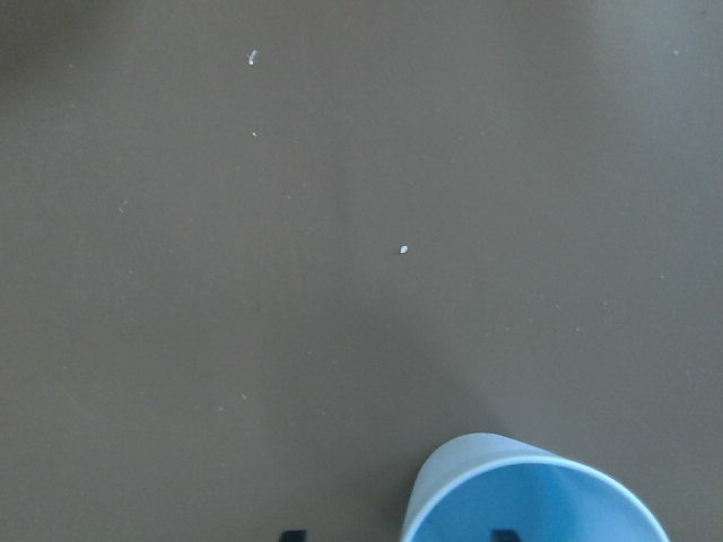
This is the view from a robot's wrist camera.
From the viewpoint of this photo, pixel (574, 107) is 233 millimetres away.
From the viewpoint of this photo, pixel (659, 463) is 217 millimetres away.
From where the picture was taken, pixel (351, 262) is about 230 millimetres away.
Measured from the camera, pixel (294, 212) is 233 millimetres away.
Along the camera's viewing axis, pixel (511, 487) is 217 millimetres out.
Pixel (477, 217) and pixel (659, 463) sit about 127 millimetres from each other.
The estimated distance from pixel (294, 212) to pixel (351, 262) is 34 millimetres.
